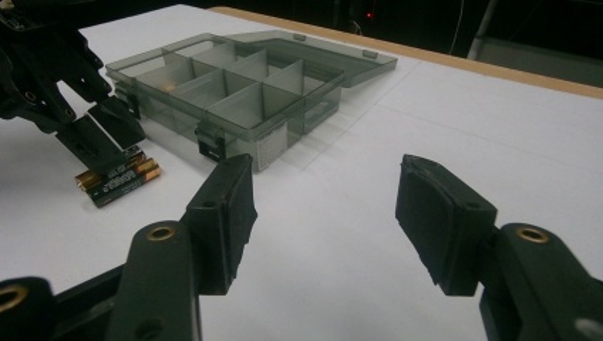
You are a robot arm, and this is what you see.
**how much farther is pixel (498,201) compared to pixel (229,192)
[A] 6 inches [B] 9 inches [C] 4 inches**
[A]

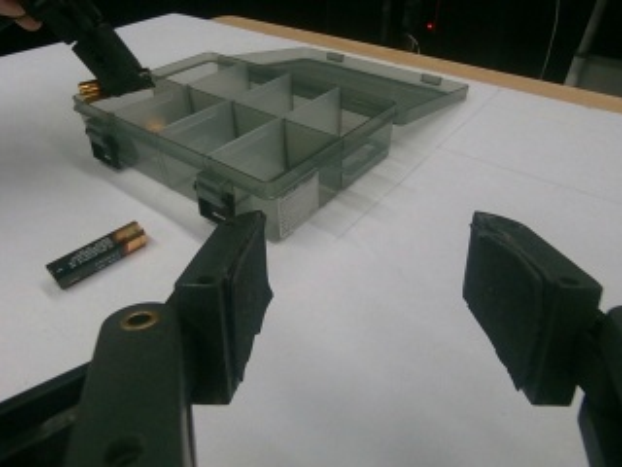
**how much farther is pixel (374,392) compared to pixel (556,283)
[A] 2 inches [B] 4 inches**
[B]

